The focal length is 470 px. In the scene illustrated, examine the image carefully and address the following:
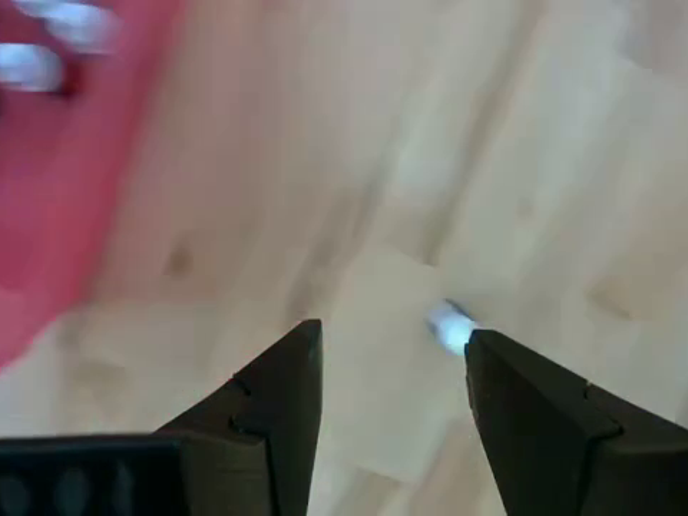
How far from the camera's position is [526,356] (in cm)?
8.7

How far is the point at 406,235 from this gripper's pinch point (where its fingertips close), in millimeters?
142

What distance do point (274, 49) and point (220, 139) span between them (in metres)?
0.051

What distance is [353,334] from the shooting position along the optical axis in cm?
25.6

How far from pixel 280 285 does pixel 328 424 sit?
87 millimetres

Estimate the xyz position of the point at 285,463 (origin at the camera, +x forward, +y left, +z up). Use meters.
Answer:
(0.071, 0.009, -0.031)

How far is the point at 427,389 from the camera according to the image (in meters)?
0.264

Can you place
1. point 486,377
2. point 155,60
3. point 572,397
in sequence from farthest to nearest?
1. point 155,60
2. point 486,377
3. point 572,397

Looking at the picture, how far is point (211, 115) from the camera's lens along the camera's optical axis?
0.230 meters

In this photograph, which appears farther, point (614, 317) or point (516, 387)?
point (614, 317)

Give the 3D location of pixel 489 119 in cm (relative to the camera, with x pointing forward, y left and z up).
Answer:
(23.5, -7.4, 7.1)

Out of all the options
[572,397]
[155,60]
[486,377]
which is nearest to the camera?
[572,397]

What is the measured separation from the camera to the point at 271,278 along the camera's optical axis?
0.247 m

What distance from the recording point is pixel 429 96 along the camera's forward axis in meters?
0.232

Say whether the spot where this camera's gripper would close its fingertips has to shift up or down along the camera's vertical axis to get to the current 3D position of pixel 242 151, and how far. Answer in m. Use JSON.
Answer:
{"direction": "up", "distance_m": 0.073}

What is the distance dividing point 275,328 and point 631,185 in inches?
8.15

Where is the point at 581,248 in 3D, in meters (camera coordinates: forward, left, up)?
(0.250, -0.130, 0.005)

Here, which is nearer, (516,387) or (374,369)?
(516,387)

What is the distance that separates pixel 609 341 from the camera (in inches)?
10.30

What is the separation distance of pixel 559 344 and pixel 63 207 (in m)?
0.276

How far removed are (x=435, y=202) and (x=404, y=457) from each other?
0.495 ft

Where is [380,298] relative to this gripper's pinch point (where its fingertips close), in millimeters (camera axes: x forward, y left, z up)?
(143, -6, -2)

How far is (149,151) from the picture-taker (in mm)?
232

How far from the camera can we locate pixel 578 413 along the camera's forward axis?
6.4cm

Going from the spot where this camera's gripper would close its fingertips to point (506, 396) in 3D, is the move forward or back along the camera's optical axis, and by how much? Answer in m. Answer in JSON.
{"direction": "back", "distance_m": 0.026}

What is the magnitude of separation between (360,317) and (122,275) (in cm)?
12.7

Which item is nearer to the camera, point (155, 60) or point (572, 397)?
point (572, 397)
